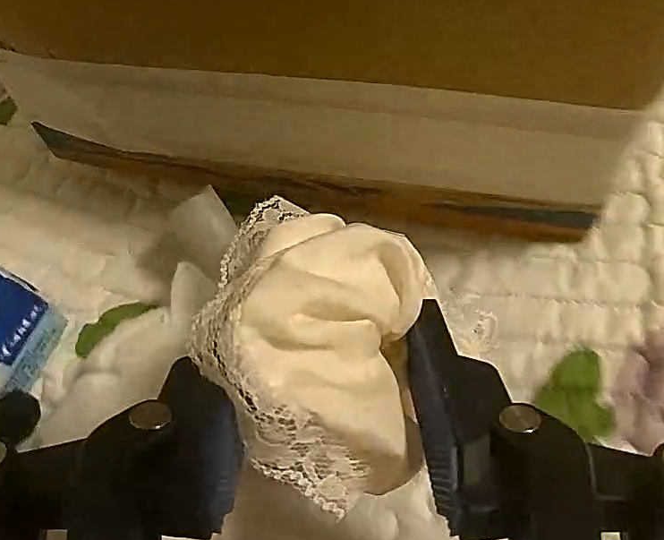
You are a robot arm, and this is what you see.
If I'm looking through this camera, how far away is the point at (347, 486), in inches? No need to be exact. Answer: 4 in
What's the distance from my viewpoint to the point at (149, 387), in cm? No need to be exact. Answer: 15 cm
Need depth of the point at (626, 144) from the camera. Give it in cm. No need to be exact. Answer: 12 cm
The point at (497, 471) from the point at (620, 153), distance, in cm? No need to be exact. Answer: 9 cm
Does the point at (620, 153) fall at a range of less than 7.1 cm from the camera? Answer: no
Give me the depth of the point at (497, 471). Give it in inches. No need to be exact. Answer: 3 in
